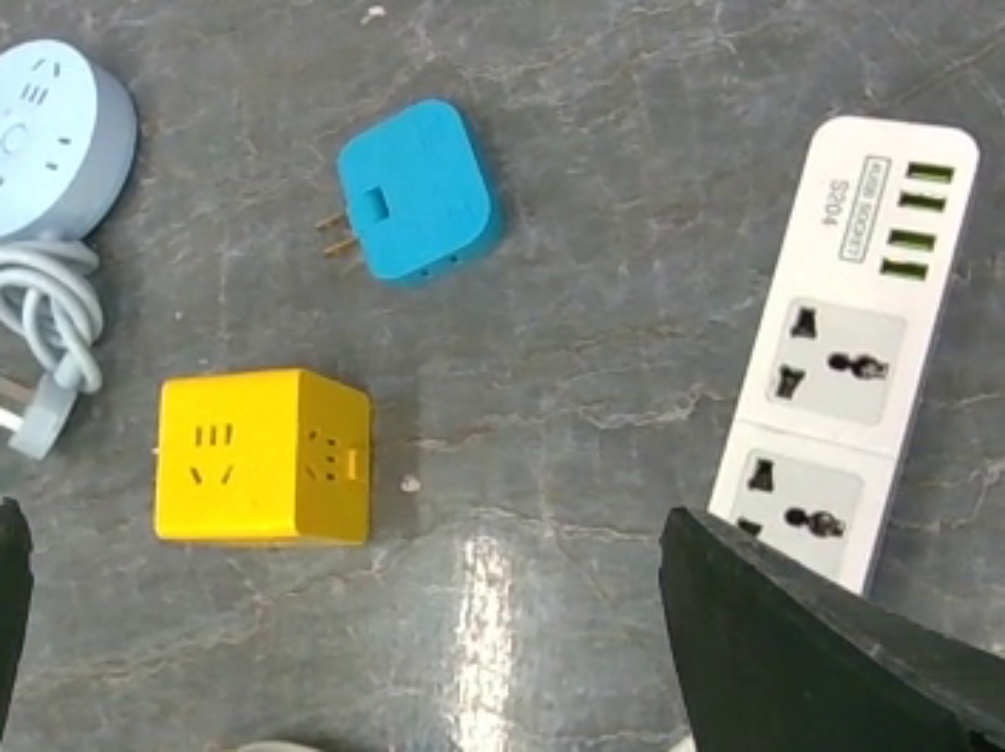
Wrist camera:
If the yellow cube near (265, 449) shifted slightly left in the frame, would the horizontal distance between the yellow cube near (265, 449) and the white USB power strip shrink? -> no
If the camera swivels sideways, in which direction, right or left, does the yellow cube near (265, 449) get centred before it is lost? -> left
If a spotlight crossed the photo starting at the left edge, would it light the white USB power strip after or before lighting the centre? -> after
